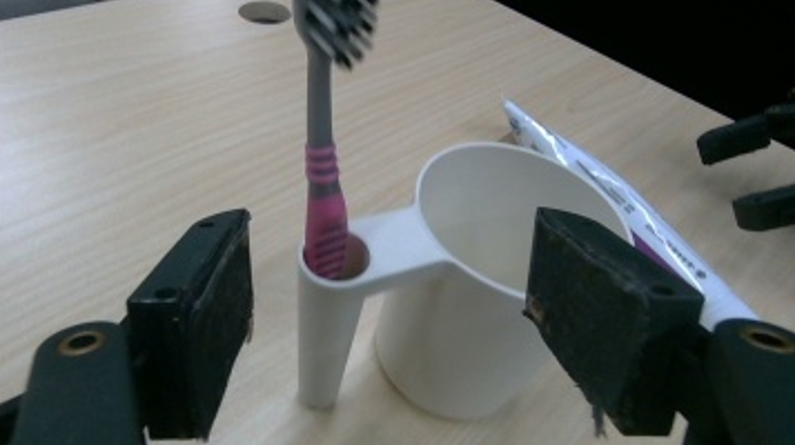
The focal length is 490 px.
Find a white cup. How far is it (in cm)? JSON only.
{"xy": [442, 250], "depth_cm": 14.8}
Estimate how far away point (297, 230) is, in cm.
27.4
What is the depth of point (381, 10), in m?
0.502
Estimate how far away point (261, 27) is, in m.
0.442
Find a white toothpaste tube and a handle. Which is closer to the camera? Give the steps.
White toothpaste tube: pixel (658, 241), depth ~ 26.8 cm
Handle: pixel (404, 254), depth ~ 14.5 cm
Depths: 14.5 < 26.8
Answer: handle
